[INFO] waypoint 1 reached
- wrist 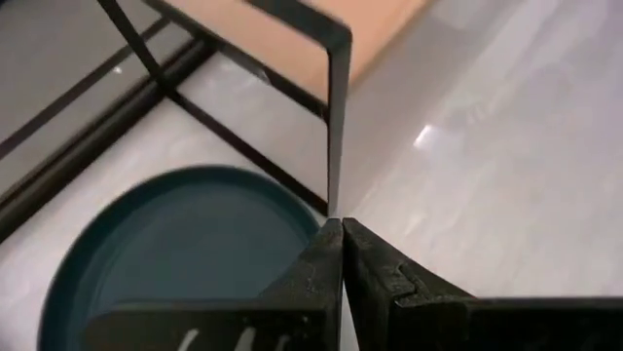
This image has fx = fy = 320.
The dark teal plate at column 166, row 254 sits 24.7 cm from the camera.
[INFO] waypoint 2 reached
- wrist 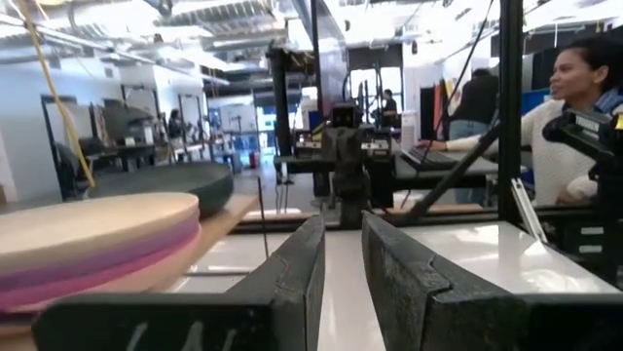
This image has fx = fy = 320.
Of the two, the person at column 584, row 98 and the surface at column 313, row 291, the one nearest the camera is the surface at column 313, row 291.
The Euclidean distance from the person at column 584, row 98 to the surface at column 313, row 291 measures 135.8 cm.
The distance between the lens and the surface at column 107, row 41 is 413.6 cm.
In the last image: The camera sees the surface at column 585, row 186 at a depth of 101.7 cm.
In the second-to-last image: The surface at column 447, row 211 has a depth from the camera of 24.9 cm.
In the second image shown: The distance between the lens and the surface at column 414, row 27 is 470.6 cm.
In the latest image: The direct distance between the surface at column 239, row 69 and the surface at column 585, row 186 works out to 458.7 cm.
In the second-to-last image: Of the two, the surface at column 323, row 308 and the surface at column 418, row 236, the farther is the surface at column 418, row 236.
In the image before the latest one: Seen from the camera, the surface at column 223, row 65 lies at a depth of 30.9 cm.
